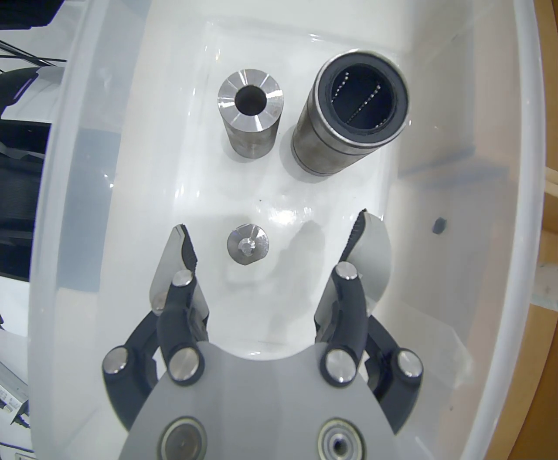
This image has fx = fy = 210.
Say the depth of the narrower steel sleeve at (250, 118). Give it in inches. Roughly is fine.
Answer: Around 5 inches.
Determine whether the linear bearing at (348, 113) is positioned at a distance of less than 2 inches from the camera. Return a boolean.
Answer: false
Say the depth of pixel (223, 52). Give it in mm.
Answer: The camera is 166 millimeters from pixel (223, 52).
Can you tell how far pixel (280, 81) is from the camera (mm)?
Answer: Somewhere near 169 millimeters.
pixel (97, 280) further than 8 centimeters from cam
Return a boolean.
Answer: true
